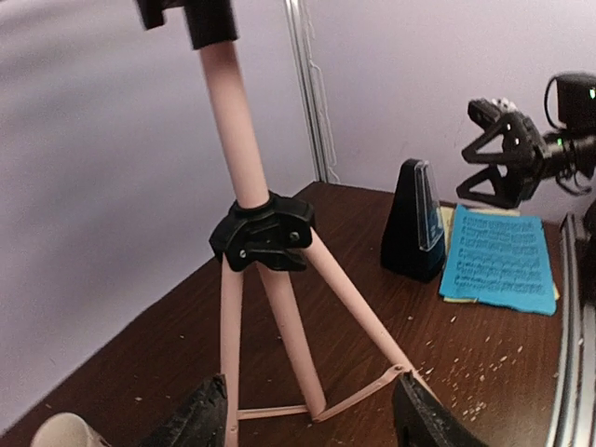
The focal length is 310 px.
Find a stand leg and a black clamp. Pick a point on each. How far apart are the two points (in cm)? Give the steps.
Stand leg: pixel (276, 281), depth: about 21.4 cm
Black clamp: pixel (262, 233), depth: about 17.3 cm
Difference across the image: about 3.4 cm
Depth difference = 21.4 - 17.3 = 4.1 cm
Total distance = sqrt(difference across the image^2 + depth difference^2) = sqrt(3.4^2 + 4.1^2) = 5.3 cm
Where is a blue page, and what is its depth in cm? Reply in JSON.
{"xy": [497, 265], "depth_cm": 50.5}
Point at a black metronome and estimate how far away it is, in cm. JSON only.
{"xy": [413, 246], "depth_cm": 50.1}
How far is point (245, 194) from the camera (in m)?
0.17
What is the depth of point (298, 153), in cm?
88.6
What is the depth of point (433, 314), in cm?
45.3
